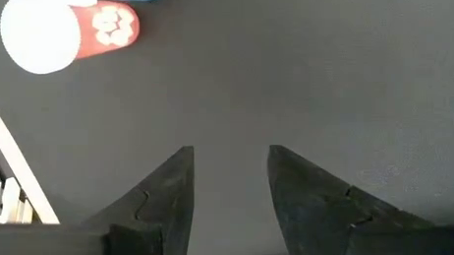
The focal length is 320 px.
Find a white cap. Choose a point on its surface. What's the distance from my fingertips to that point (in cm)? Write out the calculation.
Where the fingertips would meet: pixel (230, 157), depth: about 10.9 cm
White cap: pixel (39, 31), depth: about 10.5 cm
Forward = object depth - fingertip depth = 10.5 - 10.9 = -0.4 cm
Right of the fingertips: about -6.4 cm
Down from the fingertips: about -4.2 cm
Distance = sqrt(forward^2 + right^2 + down^2) = sqrt((-0.4)^2 + (-6.4)^2 + (-4.2)^2) = 7.7 cm
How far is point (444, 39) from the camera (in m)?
0.13
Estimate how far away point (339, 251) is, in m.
0.06
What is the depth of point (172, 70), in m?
0.16
